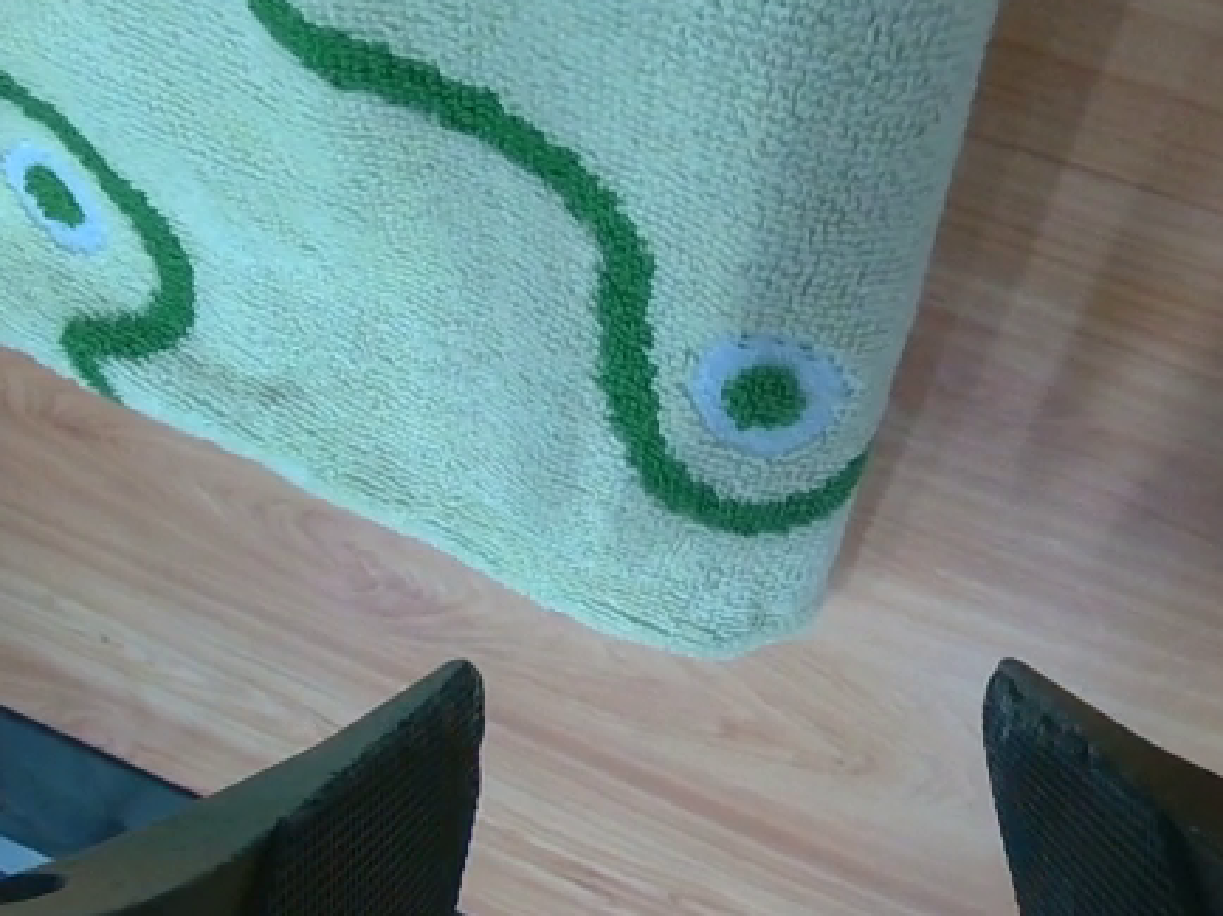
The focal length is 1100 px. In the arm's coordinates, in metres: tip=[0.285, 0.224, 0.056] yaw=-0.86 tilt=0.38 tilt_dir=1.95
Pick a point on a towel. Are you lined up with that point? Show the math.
Towel: at (494, 198)
Where the gripper would land: (786, 584)
Error right in the image ≈ -0.038 m
Error up in the image ≈ 0.055 m
Image right, in the arm's axes = (cos(yaw), sin(yaw)) = (cos(-0.86), sin(-0.86)) = (0.652, -0.758)
Image up, in the arm's axes = (-sin(yaw), cos(yaw)) = (0.758, 0.652)
Move = error right × image right + error up × image up = -0.038 × (0.652, -0.758) + 0.055 × (0.758, 0.652) = (0.017, 0.065) m
New position = tip + move = (0.285, 0.224) + (0.017, 0.065) = (0.302, 0.289) m
Distance to move = √(0.017² + 0.065²) = 0.067 m
Lined up (within 0.02 m)? 0.067 ≥ 0.02, so no
